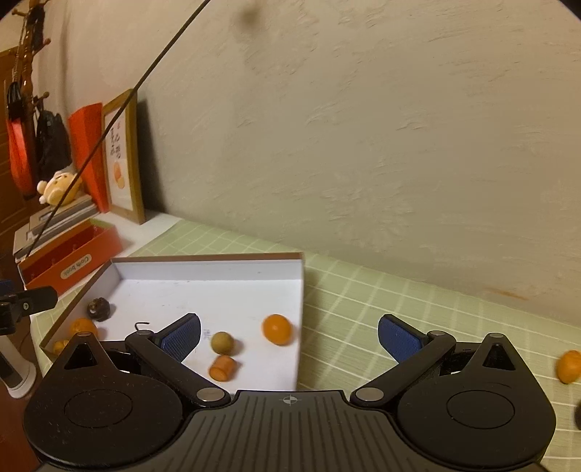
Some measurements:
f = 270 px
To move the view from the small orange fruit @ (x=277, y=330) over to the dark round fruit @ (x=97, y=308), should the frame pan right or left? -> left
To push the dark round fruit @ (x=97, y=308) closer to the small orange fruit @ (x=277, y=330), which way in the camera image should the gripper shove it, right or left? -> right
